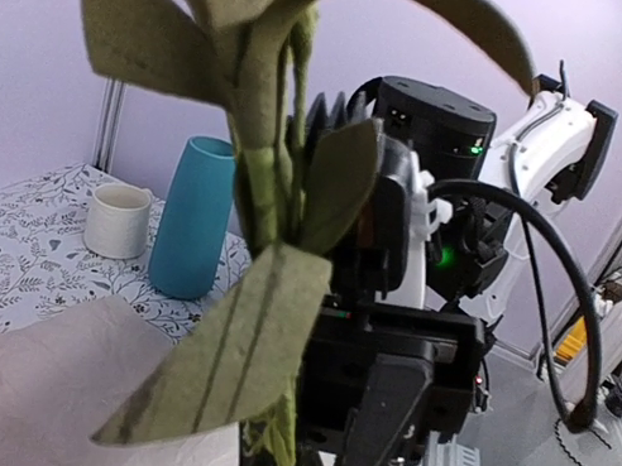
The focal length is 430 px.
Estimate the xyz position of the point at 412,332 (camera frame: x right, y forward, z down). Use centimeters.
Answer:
(3.7, 15.2, 3.6)

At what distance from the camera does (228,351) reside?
74 millimetres

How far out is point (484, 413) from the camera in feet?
1.91

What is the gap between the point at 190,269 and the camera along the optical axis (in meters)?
0.56

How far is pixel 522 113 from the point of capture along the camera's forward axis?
2.138 ft

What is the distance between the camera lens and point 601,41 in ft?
1.86

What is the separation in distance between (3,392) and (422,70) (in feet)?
2.41

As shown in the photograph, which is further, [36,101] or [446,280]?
[36,101]

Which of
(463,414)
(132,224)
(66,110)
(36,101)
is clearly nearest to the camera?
(463,414)

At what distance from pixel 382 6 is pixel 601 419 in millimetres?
860

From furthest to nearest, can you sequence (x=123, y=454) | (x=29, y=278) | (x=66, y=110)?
(x=66, y=110) > (x=29, y=278) > (x=123, y=454)

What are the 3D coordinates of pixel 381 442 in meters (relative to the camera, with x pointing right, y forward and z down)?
(0.023, 0.122, 0.065)

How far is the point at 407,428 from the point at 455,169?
113 millimetres

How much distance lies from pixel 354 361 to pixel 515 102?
2.167ft

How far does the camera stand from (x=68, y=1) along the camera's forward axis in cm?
58.6

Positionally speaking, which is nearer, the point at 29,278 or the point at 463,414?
the point at 463,414

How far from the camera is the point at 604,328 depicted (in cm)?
65.1

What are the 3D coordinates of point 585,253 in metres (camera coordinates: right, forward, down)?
(0.513, 0.693, 0.034)

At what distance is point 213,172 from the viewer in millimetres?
500

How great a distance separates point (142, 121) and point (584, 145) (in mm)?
803

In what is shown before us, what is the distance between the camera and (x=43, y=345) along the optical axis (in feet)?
1.32

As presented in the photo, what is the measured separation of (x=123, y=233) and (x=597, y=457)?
2.801ft

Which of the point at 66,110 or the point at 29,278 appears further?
the point at 66,110
